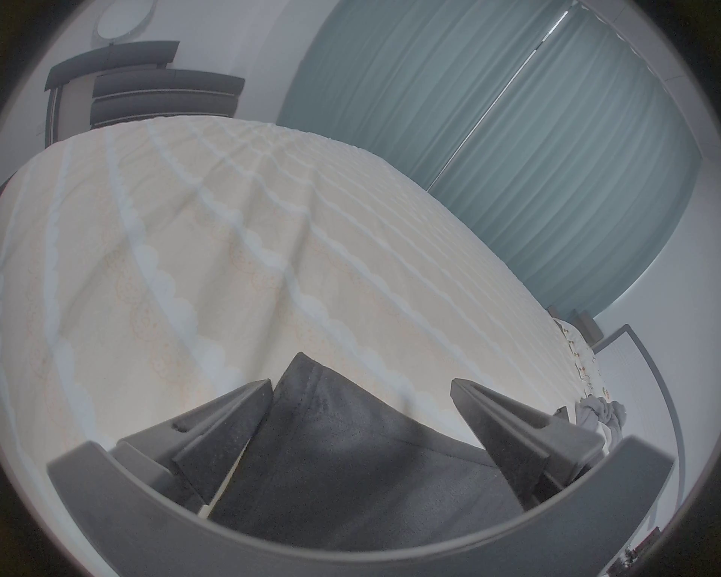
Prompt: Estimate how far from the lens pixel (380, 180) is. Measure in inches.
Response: About 21.6 in from the camera.

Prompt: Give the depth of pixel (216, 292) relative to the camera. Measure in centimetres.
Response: The depth is 10.7 cm.

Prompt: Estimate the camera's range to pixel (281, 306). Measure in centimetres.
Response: Depth: 12.6 cm.

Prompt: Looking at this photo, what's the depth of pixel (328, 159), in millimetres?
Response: Roughly 426 mm.

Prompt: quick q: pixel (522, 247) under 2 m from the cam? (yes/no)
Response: Yes.

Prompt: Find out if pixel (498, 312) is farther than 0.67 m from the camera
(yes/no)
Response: No.

